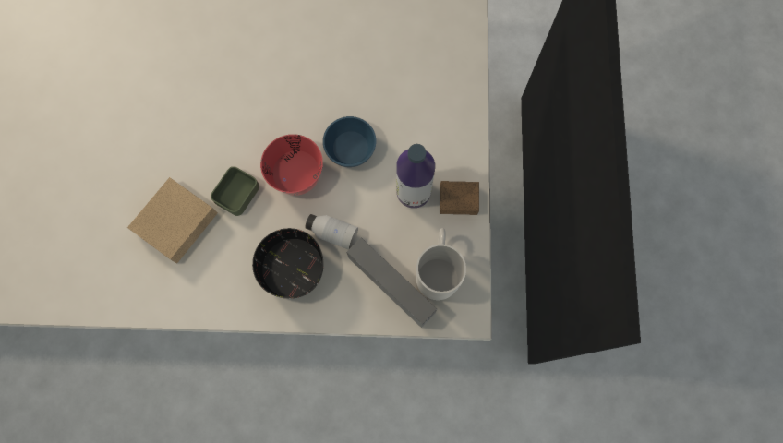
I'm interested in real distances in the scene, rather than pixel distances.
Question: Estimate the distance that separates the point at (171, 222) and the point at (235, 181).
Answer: 0.147 metres

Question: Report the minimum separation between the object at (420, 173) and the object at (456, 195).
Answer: 0.017 metres

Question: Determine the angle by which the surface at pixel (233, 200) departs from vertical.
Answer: 90 degrees

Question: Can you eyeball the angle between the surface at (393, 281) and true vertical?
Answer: 90 degrees

